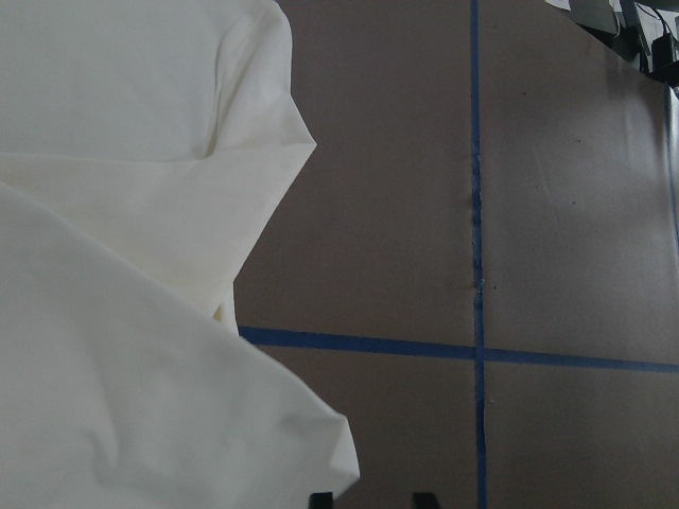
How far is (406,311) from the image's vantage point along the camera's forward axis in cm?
36.1

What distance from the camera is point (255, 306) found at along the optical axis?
0.962 ft

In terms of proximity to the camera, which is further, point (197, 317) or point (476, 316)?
point (476, 316)

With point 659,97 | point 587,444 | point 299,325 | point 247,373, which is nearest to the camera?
point 247,373

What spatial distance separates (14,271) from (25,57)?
11.0 cm

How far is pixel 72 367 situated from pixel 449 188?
30.3cm

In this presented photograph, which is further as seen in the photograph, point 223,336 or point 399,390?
point 399,390

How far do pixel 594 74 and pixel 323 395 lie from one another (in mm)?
532

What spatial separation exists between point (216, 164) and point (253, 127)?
0.147ft

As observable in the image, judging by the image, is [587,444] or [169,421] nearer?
[169,421]

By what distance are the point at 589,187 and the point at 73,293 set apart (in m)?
0.517

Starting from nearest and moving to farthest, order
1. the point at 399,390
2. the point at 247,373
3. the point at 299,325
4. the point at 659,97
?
the point at 247,373 → the point at 299,325 → the point at 399,390 → the point at 659,97

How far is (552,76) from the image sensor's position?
0.541 meters

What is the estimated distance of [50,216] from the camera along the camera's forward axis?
0.238 meters

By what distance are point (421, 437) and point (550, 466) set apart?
154mm

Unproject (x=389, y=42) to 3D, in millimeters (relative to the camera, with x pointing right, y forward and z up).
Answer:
(41, 401, 174)

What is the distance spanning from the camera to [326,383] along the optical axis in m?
0.311

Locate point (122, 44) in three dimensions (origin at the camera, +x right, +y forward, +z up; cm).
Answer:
(-12.2, 27.6, 12.0)

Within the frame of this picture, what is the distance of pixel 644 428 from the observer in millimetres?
527

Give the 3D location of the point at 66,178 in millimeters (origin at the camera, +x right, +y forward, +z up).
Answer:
(-137, 246, 39)

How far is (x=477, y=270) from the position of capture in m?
0.414

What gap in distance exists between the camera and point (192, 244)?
0.869 feet

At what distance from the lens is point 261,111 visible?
1.047 feet
